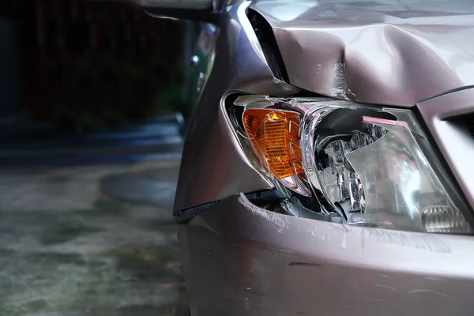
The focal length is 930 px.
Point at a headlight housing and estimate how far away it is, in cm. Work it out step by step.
Location: (348, 162)
Edges: (232, 114), (472, 231)
Apparent size = √((472 - 232)² + (231 - 114)²) = 267 px
Real size ≈ 45.3 cm
Depth = focal length × real size / apparent size = 930 × 45.3 / 267 = 157.8 cm
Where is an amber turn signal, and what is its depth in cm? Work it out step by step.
Location: (276, 140)
Edges: (257, 109), (295, 174)
Apparent size = √((295 - 257)² + (174 - 109)²) = 75 px
Real size ≈ 13.2 cm
Depth = focal length × real size / apparent size = 930 × 13.2 / 75 = 163.7 cm
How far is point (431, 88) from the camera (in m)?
1.525
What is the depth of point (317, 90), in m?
1.589
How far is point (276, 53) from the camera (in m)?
1.688
